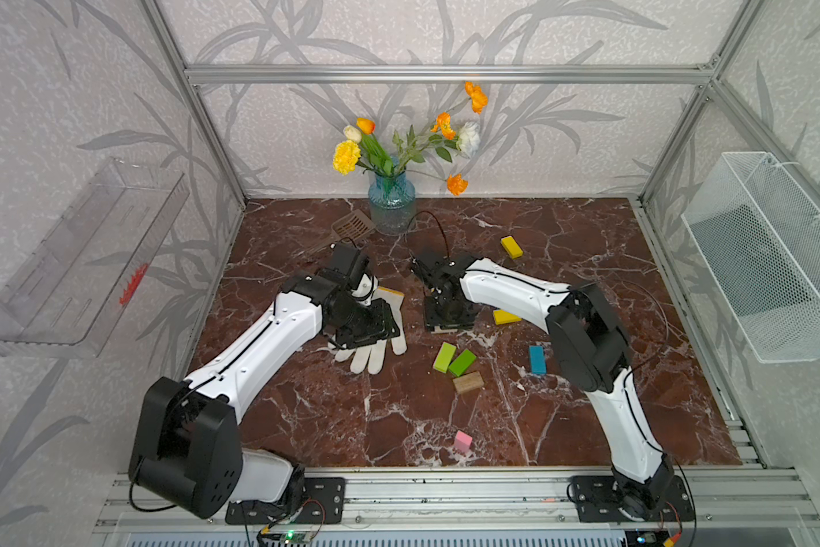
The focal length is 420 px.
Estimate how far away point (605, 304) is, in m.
0.58
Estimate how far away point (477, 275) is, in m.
0.68
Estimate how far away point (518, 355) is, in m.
0.93
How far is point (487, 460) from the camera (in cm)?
79.8
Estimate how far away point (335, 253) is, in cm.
68.4
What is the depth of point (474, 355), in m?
0.92
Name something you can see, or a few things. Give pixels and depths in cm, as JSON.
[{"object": "lime green block", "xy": [446, 352], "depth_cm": 92.5}, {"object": "pink block", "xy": [462, 441], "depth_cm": 76.8}, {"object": "dark wood block", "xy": [472, 381], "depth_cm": 88.2}, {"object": "small yellow block", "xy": [508, 241], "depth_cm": 112.7}, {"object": "dark green block", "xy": [461, 364], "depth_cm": 90.7}, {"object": "blue glass vase", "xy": [398, 222], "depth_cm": 116.8}]
